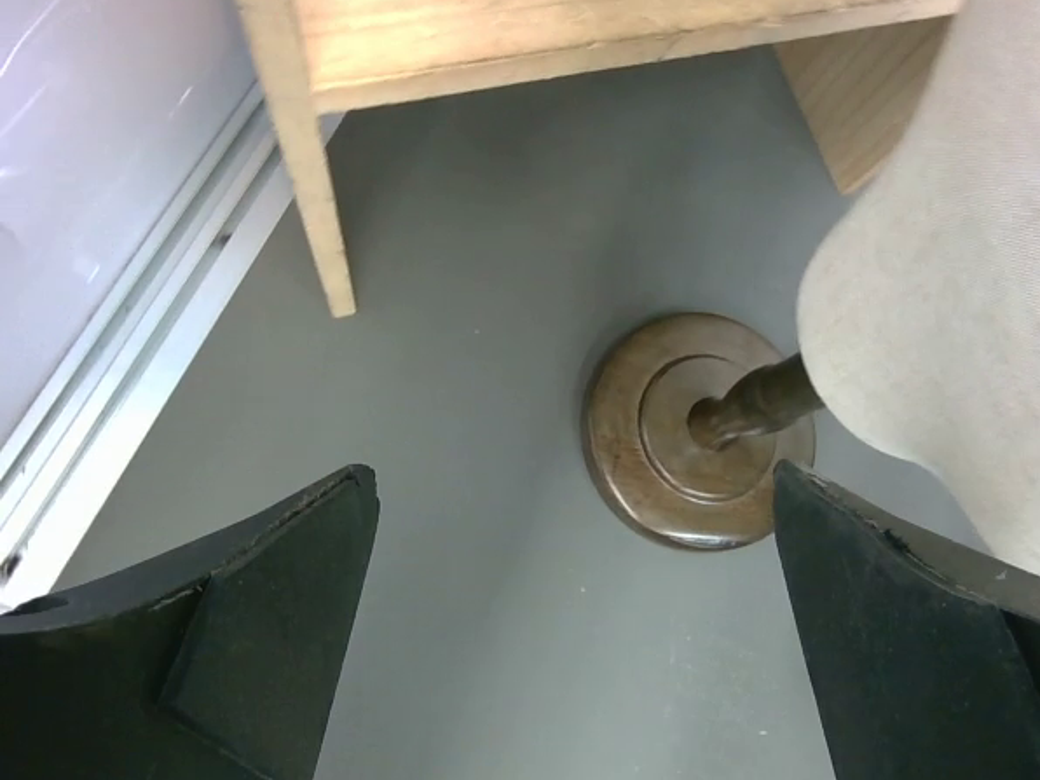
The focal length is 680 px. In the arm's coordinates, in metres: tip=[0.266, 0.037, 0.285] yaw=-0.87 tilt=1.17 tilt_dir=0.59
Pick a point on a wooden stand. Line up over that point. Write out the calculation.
Wooden stand: at (339, 39)
Going straight down, the gripper lands at: (464, 548)
Gap right in the image ≈ -0.067 m
Gap up in the image ≈ 0.150 m
Image right, in the arm's axes = (cos(yaw), sin(yaw)) = (cos(-0.87), sin(-0.87)) = (0.645, -0.764)
Image up, in the arm's axes = (-sin(yaw), cos(yaw)) = (0.764, 0.645)
Move = gap right · image right + gap up · image up = -0.067 · (0.645, -0.764) + 0.150 · (0.764, 0.645) = (0.071, 0.148) m
Goal = tip + move = (0.266, 0.037) + (0.071, 0.148) = (0.337, 0.185) m
Distance to move = √(0.071² + 0.148²) = 0.164 m
Lined up to begin with (within 0.02 m)? 0.164 ≥ 0.02, so no
